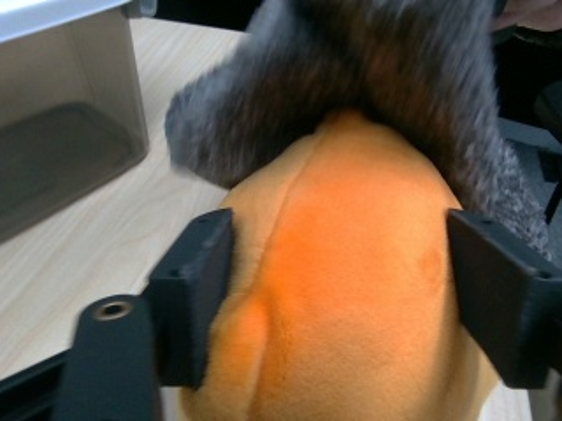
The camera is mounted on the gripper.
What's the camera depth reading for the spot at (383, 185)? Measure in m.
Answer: Approx. 0.09 metres.
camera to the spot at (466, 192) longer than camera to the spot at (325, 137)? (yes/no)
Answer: Yes.
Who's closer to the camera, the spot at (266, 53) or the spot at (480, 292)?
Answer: The spot at (480, 292).
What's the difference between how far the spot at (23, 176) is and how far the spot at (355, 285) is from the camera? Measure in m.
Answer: Approx. 0.21 metres.
